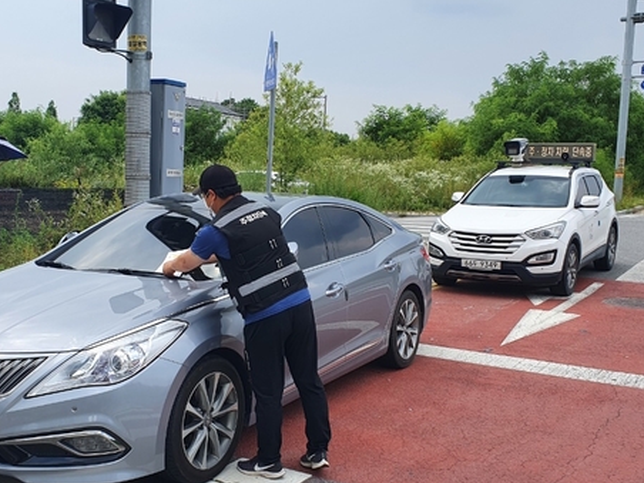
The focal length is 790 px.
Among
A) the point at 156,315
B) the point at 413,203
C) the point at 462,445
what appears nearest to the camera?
the point at 156,315

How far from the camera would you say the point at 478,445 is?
16.4 ft

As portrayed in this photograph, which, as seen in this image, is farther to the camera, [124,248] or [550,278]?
[550,278]

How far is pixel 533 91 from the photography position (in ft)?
121

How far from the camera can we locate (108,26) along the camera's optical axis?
6.62 m

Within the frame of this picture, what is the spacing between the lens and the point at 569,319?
905 cm

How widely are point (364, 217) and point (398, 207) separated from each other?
18454 mm

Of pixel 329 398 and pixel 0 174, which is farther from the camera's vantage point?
pixel 0 174

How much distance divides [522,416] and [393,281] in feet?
4.73

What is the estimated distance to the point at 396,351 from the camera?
653cm

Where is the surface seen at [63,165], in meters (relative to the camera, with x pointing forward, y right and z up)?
(22.48, -7.51, 2.19)

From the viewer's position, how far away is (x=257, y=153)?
25.4m

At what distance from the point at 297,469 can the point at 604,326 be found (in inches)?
209

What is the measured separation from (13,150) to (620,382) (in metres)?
16.2

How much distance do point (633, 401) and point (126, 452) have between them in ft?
13.1

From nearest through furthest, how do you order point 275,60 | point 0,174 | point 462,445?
point 462,445, point 275,60, point 0,174

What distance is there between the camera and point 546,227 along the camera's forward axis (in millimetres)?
10252

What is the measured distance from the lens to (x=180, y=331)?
4.09 meters

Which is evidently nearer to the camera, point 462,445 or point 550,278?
point 462,445

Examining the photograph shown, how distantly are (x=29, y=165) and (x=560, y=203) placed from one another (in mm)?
16768

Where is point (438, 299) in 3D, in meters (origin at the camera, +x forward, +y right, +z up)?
(10.10, 1.47, -0.74)

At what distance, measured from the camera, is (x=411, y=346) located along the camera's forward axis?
267 inches

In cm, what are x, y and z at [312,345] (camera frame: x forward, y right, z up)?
(443, -5, -59)
